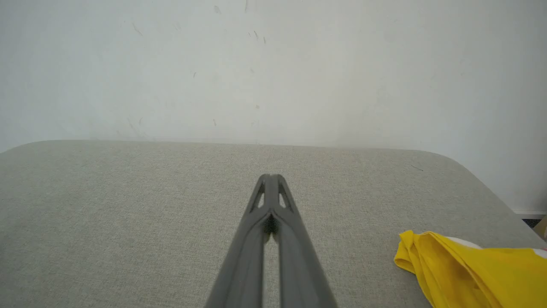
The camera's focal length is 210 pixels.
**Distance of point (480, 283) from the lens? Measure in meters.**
around 0.13 m

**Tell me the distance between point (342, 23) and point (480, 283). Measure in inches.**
around 18 in

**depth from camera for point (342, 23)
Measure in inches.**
around 17 in

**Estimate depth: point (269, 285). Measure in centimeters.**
around 20 cm

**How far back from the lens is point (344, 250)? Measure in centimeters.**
around 23 cm

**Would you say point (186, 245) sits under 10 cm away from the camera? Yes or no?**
no

